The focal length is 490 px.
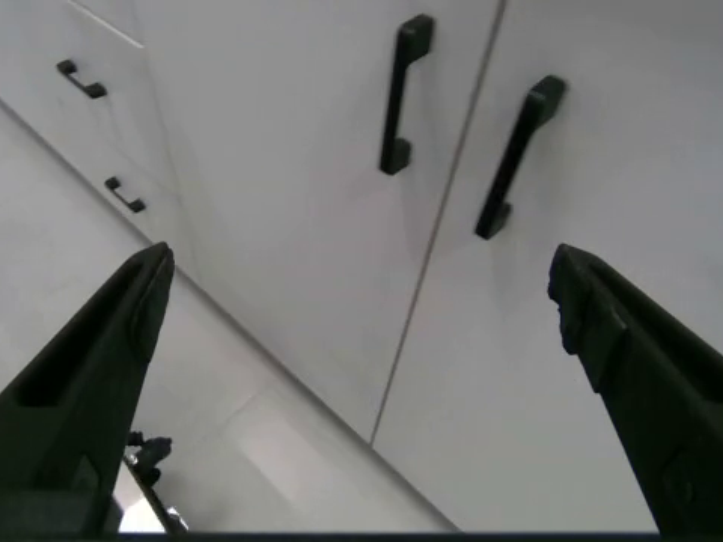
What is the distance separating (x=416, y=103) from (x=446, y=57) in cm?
3.8

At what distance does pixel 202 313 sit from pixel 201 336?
4.9cm

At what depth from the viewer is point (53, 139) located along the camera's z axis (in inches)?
40.30

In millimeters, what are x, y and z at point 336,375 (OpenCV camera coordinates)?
(-35, 138, 648)

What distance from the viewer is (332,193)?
42.8 centimetres

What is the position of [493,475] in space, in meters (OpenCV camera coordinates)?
(0.130, 0.205, 0.502)

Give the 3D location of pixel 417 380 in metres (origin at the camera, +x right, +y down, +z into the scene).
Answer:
(0.055, 0.111, 0.505)

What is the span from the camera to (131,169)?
771 mm

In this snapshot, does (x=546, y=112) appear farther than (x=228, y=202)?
No

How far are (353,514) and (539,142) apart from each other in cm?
64.9

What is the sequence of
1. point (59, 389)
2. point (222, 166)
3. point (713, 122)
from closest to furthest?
point (59, 389) < point (713, 122) < point (222, 166)

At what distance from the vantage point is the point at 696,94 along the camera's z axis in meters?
0.21

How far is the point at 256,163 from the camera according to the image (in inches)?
19.34

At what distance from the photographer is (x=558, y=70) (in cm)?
24.4

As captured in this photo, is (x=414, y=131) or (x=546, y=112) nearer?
(x=546, y=112)

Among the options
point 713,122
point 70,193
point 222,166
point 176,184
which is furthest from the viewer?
point 70,193

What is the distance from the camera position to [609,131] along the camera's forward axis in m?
0.24

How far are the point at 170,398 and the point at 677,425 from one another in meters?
0.88

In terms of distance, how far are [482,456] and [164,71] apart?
52.1 centimetres

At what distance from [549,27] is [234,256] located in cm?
52.0

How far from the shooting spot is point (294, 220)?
0.50m

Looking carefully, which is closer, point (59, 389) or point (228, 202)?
point (59, 389)

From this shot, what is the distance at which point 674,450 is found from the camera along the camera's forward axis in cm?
8.1
